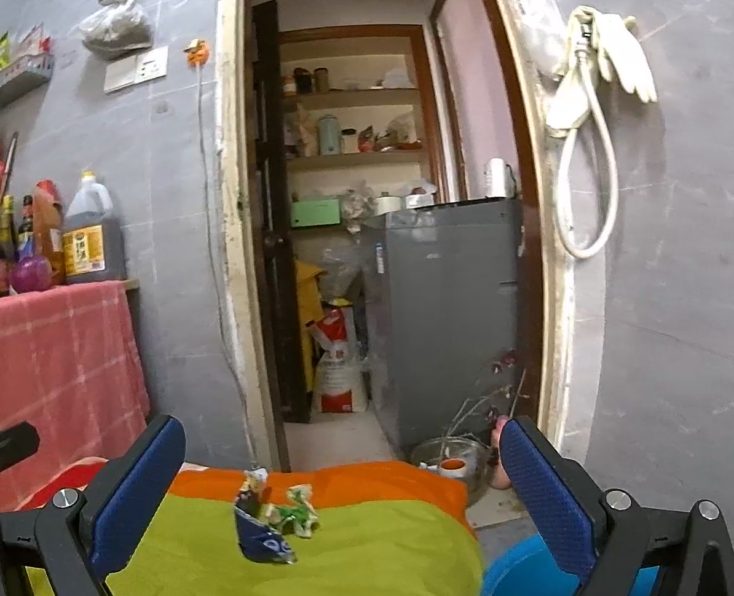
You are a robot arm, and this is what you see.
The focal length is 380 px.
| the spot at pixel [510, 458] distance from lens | 10 cm |
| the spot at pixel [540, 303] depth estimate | 86 cm |
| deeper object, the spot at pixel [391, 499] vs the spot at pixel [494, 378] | the spot at pixel [494, 378] |
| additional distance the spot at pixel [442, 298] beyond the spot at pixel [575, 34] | 59 cm |
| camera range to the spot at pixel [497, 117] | 129 cm |
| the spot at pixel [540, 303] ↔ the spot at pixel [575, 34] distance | 64 cm |
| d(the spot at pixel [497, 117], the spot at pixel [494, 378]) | 97 cm |
